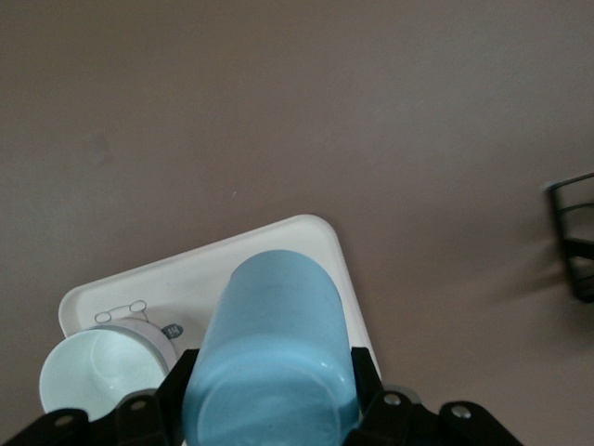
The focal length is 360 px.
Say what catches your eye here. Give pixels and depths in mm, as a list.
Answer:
- blue cup [274,357]: 112 mm

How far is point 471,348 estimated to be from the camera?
39.1cm

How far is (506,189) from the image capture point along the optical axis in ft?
1.217

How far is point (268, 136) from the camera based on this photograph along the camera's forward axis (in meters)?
0.364

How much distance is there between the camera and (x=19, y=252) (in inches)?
14.88

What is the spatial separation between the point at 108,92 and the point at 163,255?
0.173 m

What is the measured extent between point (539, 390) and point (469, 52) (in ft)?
1.217

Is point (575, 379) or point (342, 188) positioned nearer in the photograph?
point (342, 188)

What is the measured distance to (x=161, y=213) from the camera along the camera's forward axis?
0.373 m

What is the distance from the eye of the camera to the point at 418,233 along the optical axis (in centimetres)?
37.6

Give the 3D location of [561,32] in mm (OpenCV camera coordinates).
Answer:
(258, -192, 353)

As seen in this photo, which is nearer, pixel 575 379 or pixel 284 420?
pixel 284 420

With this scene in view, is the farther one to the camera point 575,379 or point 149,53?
point 575,379

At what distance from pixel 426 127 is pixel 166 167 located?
268mm

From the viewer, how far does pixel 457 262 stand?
0.380 m

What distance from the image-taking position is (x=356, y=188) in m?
0.370

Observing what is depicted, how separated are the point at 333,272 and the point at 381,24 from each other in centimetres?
25.2

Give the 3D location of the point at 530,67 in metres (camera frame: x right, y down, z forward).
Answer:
(0.231, -0.160, 0.356)
